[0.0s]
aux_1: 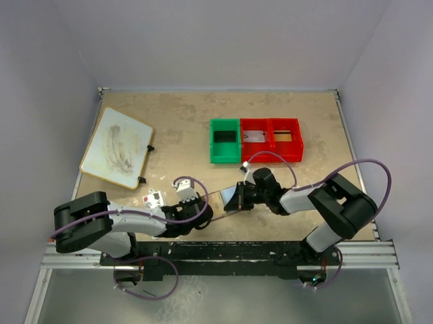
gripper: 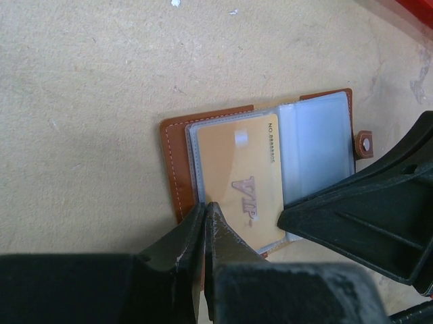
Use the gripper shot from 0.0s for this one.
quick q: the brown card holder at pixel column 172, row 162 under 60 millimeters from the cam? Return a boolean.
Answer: False
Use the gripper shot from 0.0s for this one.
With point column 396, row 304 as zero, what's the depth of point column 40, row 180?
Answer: Approx. -179 millimeters
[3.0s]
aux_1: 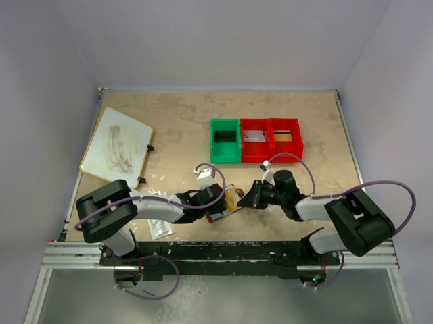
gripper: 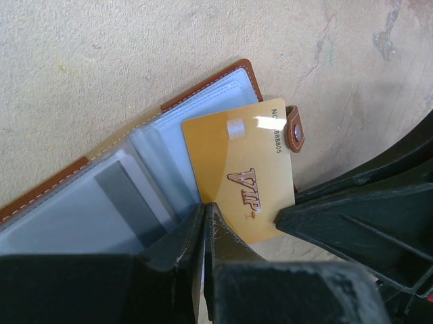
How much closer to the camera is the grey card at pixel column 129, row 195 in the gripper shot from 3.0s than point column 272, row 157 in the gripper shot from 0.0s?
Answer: 50 millimeters
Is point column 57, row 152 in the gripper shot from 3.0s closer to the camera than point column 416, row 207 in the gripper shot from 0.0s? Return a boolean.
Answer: True
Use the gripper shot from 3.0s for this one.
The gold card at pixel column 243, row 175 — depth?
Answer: Approx. 143 millimeters
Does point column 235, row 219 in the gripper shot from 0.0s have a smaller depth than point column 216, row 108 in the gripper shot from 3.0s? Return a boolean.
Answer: False
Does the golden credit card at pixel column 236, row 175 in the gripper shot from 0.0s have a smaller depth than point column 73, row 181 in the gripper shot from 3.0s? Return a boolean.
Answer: False
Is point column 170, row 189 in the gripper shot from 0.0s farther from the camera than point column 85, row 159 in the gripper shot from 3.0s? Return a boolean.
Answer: True
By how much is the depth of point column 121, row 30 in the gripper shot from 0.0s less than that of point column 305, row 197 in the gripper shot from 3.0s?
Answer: 35 millimeters
